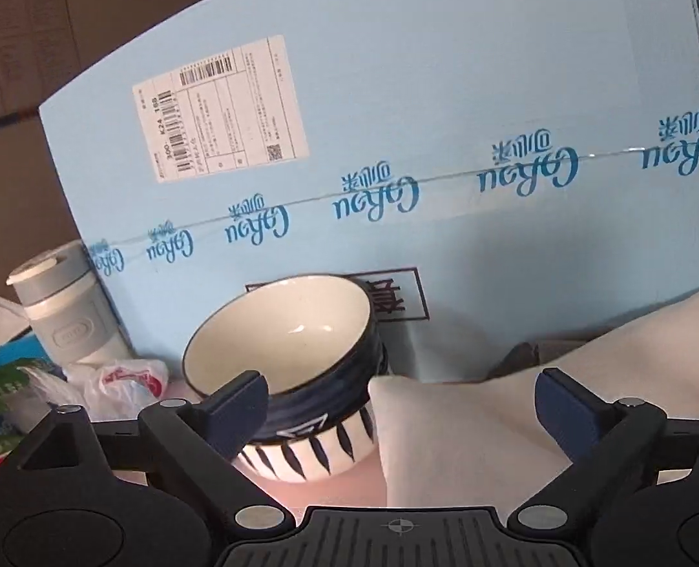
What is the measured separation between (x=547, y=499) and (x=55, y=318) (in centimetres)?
41.0

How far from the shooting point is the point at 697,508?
0.052 metres

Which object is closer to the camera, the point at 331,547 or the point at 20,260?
the point at 331,547

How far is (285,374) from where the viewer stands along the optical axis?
11.58 inches

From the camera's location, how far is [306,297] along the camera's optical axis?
302mm

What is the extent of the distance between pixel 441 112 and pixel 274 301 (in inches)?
6.13

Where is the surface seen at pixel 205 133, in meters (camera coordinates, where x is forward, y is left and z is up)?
(0.288, 0.093, 0.093)

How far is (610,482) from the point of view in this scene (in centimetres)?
6.5

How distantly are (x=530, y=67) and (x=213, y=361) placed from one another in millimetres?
233

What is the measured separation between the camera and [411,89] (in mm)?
229

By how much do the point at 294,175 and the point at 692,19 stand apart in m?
0.232

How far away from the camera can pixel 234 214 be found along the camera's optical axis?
12.16 inches

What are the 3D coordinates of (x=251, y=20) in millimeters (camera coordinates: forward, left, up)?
(240, 59, 146)

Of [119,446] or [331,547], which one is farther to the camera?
[119,446]

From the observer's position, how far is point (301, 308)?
30.4 cm

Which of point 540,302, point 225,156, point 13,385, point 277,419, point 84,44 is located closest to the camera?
point 277,419

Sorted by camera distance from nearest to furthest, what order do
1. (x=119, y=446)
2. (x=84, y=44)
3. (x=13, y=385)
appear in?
(x=119, y=446)
(x=13, y=385)
(x=84, y=44)

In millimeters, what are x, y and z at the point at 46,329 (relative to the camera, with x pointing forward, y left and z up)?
(362, 267, -43)

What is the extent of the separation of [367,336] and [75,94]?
0.292 meters

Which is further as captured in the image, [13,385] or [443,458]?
[13,385]

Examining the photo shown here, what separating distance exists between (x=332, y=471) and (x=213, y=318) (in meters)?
0.118

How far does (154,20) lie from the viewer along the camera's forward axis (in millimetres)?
2195

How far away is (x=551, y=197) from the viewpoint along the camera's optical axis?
22.8cm
